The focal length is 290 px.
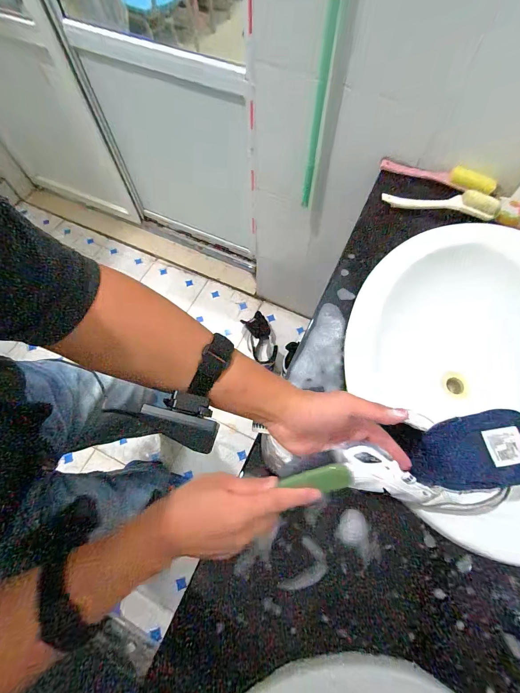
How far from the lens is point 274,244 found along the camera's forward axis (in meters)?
1.33

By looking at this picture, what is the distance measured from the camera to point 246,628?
0.34m

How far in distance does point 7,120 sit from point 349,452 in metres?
1.73

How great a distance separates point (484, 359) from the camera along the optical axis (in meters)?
0.59

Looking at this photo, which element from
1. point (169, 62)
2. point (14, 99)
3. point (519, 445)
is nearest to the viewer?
point (519, 445)

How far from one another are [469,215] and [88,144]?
4.779 ft

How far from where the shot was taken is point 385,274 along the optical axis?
1.803ft

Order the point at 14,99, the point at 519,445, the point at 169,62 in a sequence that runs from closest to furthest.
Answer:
the point at 519,445 → the point at 169,62 → the point at 14,99

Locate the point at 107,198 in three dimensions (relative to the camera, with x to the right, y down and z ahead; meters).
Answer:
(-0.743, -0.723, 1.430)

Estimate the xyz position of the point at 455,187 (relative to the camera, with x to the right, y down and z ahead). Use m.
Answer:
(0.395, -0.323, 0.593)

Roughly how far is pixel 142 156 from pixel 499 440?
4.976 feet

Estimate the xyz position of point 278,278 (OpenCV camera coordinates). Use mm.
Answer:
(88, -322, 1392)

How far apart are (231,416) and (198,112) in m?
1.10

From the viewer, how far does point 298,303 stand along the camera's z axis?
1.37 m

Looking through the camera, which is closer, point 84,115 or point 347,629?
point 347,629

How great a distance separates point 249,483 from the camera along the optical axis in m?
0.30

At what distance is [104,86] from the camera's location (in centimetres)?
102.0

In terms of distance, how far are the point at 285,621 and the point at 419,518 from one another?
20.7 centimetres

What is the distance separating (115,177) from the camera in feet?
4.46

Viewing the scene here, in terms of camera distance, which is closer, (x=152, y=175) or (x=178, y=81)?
(x=178, y=81)

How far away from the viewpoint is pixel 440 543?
14.60 inches

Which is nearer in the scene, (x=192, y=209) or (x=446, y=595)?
(x=446, y=595)

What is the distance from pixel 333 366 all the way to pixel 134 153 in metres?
1.33
